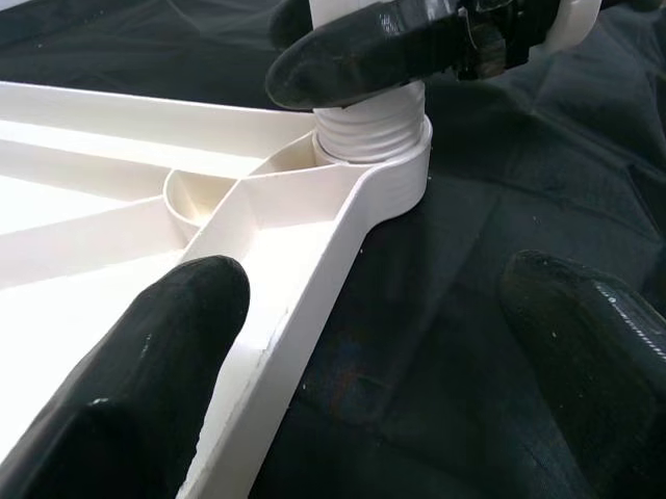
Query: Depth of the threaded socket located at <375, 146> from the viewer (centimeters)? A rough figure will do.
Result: 16
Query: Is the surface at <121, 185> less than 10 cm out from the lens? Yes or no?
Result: No.
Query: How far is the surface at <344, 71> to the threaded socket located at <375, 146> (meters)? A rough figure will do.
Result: 0.03
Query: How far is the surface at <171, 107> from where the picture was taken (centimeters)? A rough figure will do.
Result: 21
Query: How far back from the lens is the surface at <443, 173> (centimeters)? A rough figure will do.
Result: 21
